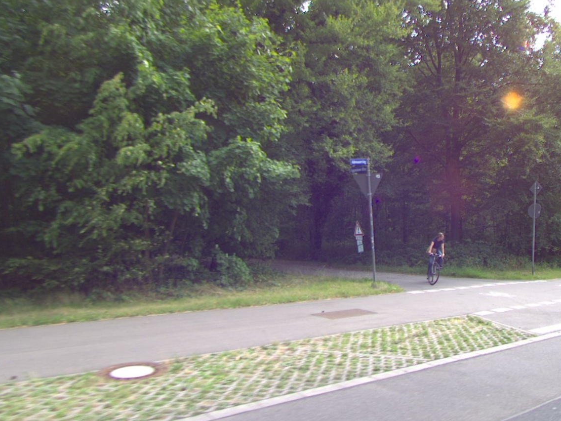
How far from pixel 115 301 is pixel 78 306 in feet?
2.65

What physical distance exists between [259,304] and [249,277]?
246 cm

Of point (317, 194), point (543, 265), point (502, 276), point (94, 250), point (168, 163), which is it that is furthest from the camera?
point (317, 194)

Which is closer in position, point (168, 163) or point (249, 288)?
point (168, 163)

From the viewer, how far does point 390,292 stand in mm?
12456

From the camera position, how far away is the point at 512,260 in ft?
69.3

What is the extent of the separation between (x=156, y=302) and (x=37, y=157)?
3572 millimetres

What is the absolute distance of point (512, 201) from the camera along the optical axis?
22.6 meters

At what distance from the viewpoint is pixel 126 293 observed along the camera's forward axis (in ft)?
35.7

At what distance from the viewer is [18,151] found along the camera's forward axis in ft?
29.2

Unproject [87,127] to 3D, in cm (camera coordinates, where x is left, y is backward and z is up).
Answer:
(367, -997, 151)

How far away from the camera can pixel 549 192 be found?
22.1 meters

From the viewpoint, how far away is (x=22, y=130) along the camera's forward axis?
10.4 meters

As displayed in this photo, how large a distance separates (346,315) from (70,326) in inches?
187

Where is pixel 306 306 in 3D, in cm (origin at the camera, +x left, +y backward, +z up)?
(-55, -1019, -194)

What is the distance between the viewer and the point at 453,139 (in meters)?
23.7

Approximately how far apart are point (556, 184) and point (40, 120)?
22553 millimetres

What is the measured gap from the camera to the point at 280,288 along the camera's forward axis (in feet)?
40.3

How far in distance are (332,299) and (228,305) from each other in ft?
8.29

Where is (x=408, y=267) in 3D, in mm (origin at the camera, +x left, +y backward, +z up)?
(-5636, -20970, -2381)

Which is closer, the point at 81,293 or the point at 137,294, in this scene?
the point at 137,294

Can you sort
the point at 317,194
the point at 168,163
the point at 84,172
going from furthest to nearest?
the point at 317,194
the point at 168,163
the point at 84,172
